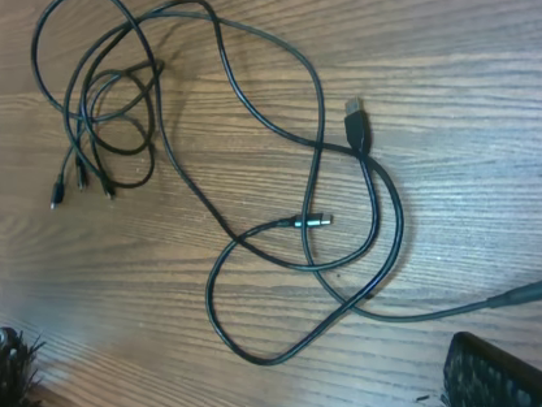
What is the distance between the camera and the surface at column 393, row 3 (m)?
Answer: approx. 0.323m
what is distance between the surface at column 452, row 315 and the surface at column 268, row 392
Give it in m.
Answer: approx. 0.154m
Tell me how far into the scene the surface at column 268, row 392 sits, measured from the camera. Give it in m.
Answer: approx. 0.340m
